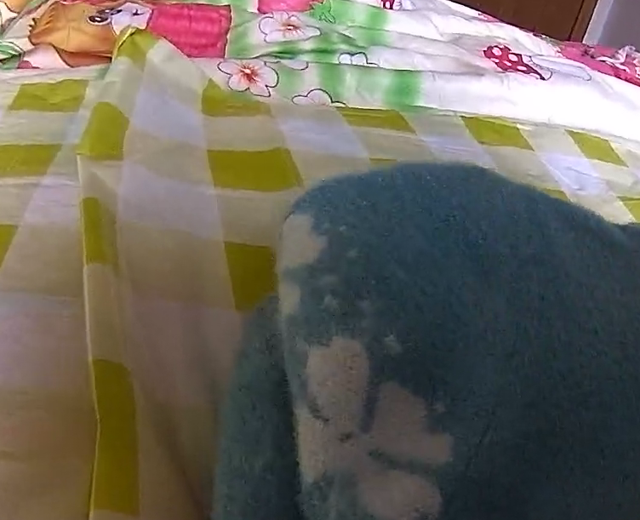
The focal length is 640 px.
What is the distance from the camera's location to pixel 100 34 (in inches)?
20.59

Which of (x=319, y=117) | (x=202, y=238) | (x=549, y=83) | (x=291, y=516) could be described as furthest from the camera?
(x=549, y=83)

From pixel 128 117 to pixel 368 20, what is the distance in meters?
0.493

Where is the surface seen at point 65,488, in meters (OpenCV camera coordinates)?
(-0.078, 0.066, 0.172)

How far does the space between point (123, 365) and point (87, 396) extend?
17 mm

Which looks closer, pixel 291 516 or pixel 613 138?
pixel 291 516

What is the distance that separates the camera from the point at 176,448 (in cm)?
19.1

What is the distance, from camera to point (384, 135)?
18.75 inches

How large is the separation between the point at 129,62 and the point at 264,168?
123mm

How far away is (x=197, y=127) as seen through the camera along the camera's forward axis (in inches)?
16.81

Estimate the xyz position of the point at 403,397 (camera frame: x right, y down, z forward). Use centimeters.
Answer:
(2.1, 3.4, 15.4)

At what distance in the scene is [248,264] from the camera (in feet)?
0.992

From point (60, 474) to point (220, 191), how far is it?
8.19 inches

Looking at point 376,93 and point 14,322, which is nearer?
point 14,322

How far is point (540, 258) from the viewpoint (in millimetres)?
190

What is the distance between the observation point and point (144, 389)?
204 millimetres

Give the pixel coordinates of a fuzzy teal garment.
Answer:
(542, 397)

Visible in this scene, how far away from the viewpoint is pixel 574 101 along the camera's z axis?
0.615 metres
